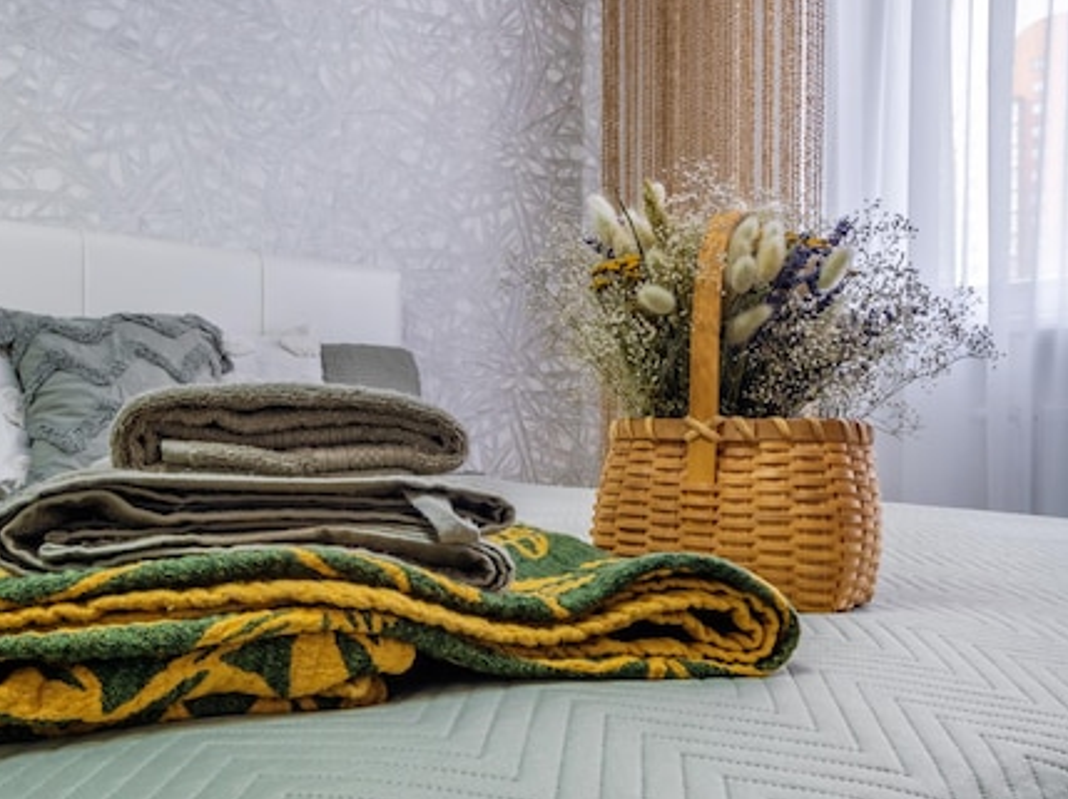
### Need depth of the wicker basket from the camera. Measure in cm. No need to be exact.
about 118 centimeters

### Find the depth of the folded beige towel at pixel 287,431. Measure in cm. No need to be exact.
about 101 centimeters

### The wicker basket at pixel 743,479 is how far from the yellow and green knit blanket at pixel 319,630, in cm? No need to be exact.
about 49 centimeters

### The yellow and green knit blanket or the dried flower bouquet: which one is nearer the camera?
the yellow and green knit blanket

### Camera-to-spot at pixel 638,499 range, in cm? No need to be exact.
about 125 centimeters

### Check whether the distance from the camera to the folded gray towel at pixel 250,518 is below 200 centimeters.
yes

